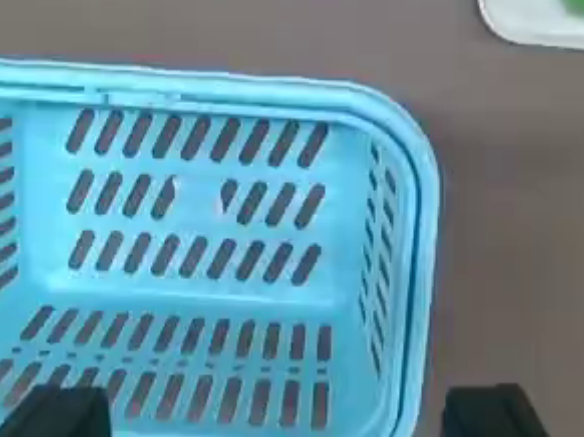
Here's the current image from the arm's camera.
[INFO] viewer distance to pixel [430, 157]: 39.6 centimeters
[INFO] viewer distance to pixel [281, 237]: 59.6 centimeters
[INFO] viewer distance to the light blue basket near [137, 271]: 61.4 centimeters
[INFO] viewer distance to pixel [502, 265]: 59.0 centimeters
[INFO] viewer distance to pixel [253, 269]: 60.6 centimeters
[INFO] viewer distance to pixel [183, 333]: 57.5 centimeters
